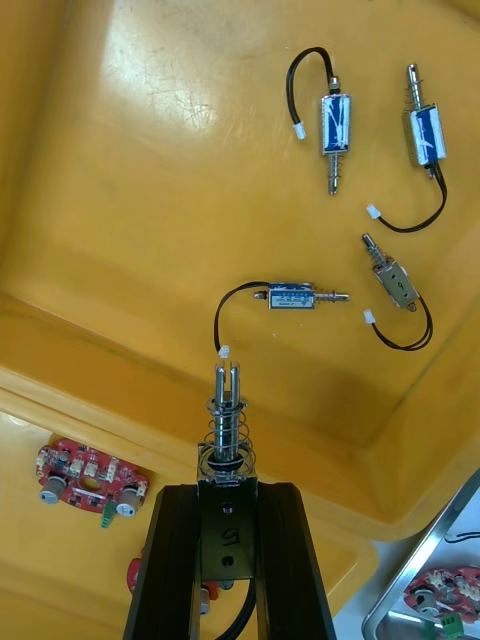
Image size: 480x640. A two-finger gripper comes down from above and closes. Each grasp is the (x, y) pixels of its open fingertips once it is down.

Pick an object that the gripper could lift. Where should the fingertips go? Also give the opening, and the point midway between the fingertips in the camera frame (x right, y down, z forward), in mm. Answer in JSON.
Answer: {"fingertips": [[366, 347], [439, 291]], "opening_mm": 59, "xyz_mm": [116, 7, 263]}

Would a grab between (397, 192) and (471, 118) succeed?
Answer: Yes

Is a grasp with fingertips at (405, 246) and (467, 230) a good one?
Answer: No

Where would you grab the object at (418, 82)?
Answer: [[389, 155], [456, 133]]

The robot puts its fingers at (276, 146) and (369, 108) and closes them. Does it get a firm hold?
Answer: Yes

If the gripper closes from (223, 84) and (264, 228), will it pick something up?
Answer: No

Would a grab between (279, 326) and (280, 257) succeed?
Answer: Yes

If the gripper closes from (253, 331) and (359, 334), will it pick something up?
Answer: No

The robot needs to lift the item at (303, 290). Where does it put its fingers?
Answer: [[306, 317], [307, 266]]

